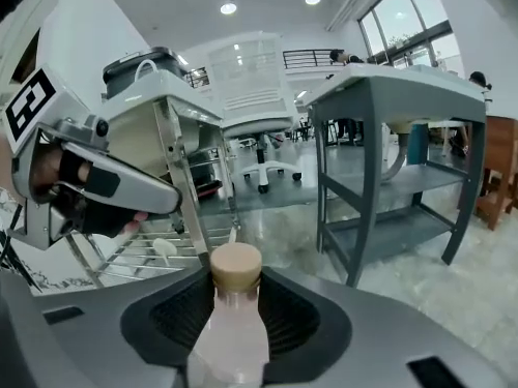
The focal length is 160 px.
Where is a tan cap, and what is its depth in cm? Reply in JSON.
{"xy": [234, 265], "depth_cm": 9.7}
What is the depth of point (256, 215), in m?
0.79
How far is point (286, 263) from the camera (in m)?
0.78
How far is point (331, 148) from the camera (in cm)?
229.9
